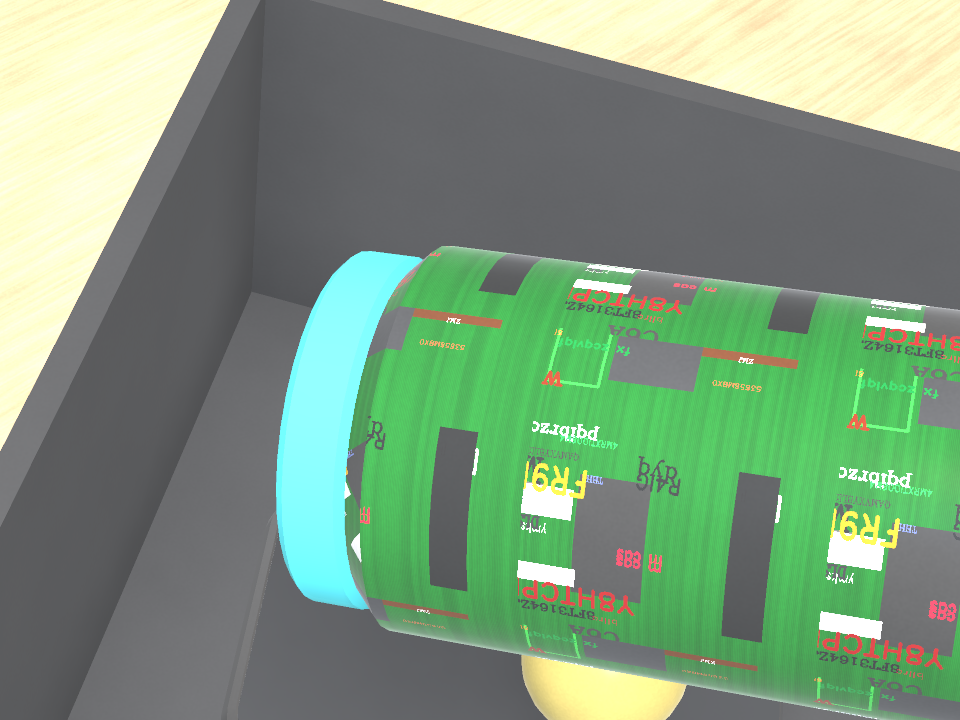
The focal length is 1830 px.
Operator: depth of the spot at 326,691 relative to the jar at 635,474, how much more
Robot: Around 7.3 cm
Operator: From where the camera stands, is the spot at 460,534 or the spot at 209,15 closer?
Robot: The spot at 460,534
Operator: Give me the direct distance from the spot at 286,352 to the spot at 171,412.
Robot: Around 6.2 cm
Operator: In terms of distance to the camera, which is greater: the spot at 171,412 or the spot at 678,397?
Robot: The spot at 171,412
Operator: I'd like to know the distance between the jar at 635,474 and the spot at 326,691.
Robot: Around 11.1 cm
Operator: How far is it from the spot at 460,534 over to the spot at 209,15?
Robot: Around 31.4 cm
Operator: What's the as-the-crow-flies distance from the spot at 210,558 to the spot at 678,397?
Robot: Around 18.1 cm
